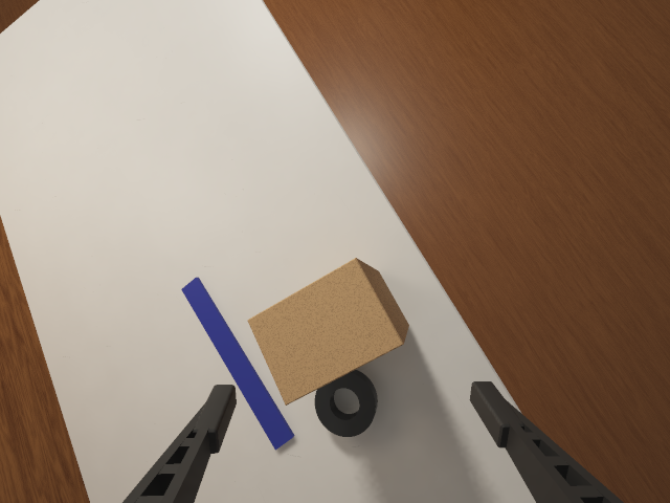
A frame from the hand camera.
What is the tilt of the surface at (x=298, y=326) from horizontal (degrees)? 0
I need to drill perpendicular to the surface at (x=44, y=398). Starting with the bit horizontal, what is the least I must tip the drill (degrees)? 0
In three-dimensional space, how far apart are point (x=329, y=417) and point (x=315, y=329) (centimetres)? 16.9
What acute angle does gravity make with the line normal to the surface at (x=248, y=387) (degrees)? 0
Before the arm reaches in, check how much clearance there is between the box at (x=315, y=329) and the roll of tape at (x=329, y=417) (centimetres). 0.6
